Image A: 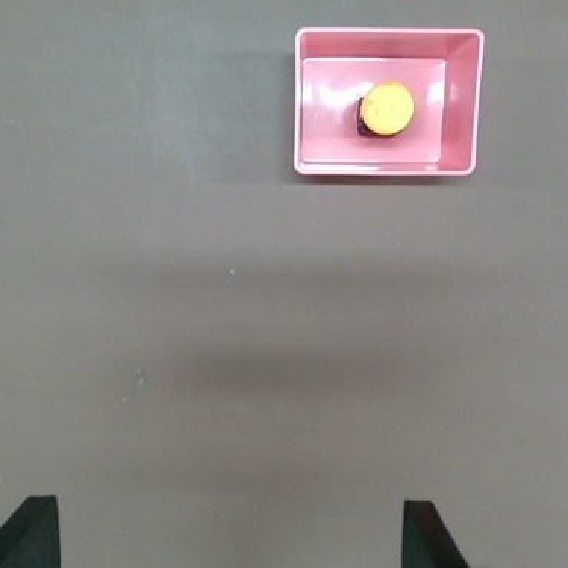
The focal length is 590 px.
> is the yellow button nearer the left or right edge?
right
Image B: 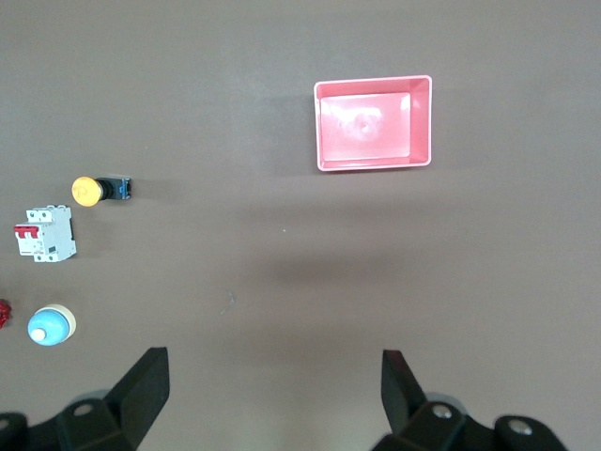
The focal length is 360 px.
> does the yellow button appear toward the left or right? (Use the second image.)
left
